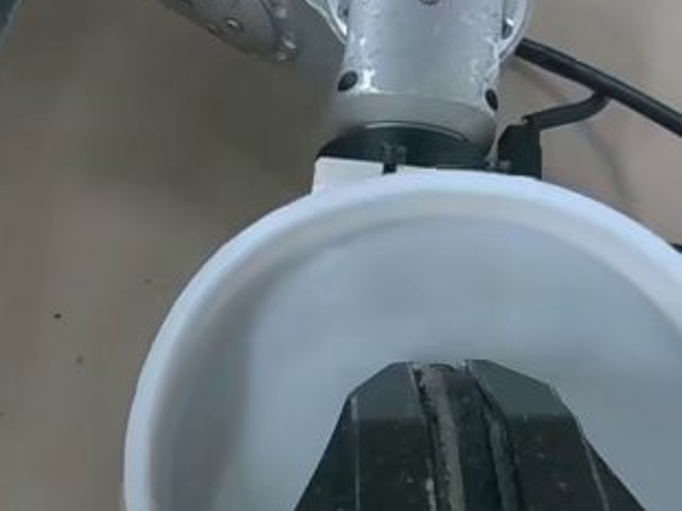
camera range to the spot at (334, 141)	20.9 cm
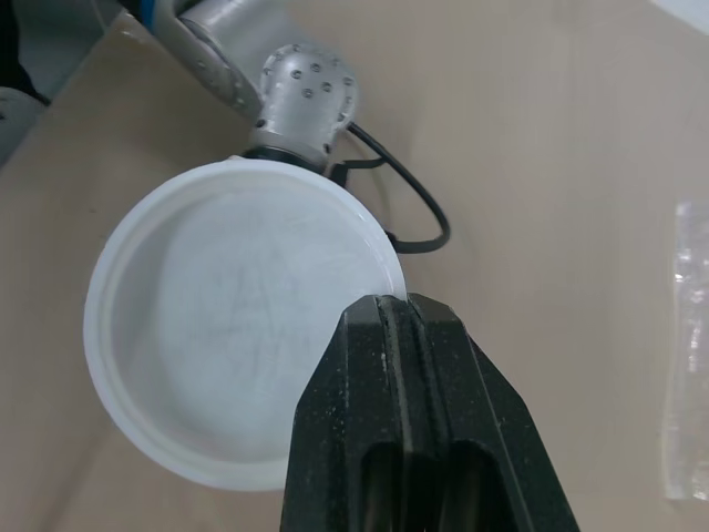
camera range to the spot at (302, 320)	11.2 cm
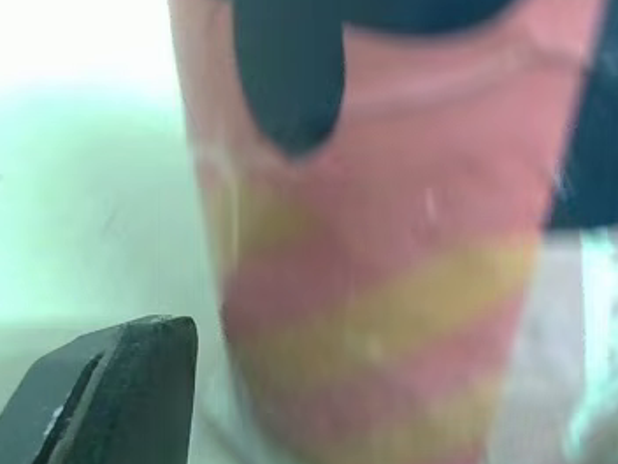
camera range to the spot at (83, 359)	7.5 cm
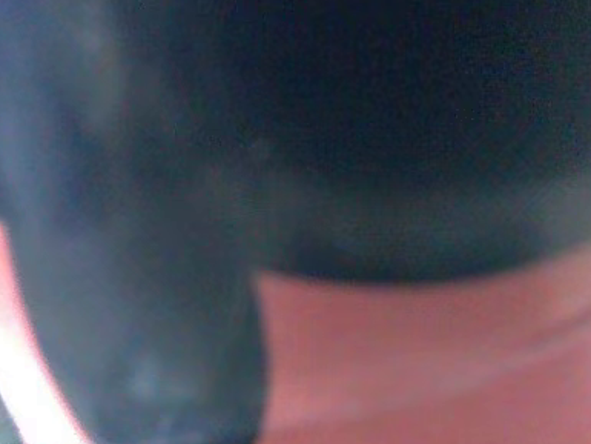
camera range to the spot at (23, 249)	6.4 cm
